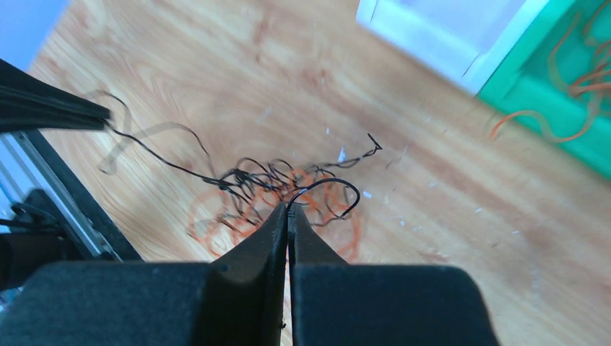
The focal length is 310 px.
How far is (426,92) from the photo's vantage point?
0.887ft

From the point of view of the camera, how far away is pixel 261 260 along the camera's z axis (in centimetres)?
8.1

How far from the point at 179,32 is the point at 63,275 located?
16.01 inches

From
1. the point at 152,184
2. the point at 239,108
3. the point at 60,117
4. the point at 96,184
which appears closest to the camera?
the point at 60,117

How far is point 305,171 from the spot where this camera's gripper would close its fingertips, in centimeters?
15.0

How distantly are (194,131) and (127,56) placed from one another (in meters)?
0.157

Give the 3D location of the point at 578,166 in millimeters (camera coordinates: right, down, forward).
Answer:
(204, -4, 227)

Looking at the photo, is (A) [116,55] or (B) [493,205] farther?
(A) [116,55]

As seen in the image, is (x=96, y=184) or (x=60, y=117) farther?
(x=96, y=184)

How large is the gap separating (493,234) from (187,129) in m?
0.316

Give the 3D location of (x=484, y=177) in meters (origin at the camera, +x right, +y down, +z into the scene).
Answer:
(0.146, 0.005, 0.246)

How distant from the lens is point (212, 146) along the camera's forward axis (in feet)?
1.105

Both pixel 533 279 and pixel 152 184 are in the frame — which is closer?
pixel 533 279

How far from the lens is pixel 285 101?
1.033 feet

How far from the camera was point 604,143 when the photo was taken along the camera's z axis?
0.192 meters

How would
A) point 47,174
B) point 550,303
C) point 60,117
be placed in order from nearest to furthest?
point 60,117
point 550,303
point 47,174

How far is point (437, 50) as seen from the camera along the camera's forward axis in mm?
235

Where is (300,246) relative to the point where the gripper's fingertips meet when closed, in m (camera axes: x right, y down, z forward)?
(0.005, 0.003, -0.057)

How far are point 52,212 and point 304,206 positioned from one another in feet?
1.146

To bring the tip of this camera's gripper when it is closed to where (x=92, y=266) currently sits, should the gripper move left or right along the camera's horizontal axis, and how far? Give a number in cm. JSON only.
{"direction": "left", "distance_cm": 1.8}

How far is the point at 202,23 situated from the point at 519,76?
1.075ft

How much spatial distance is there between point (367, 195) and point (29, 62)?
568 mm

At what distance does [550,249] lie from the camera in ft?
0.742

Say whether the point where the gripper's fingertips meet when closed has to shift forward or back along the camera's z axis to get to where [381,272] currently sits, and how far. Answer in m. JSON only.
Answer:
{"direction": "back", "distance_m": 0.115}

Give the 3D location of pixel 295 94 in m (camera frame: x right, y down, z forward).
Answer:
(-0.008, -0.077, 0.312)

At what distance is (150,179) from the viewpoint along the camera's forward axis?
36.0 centimetres

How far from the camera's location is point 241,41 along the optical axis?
0.343 metres
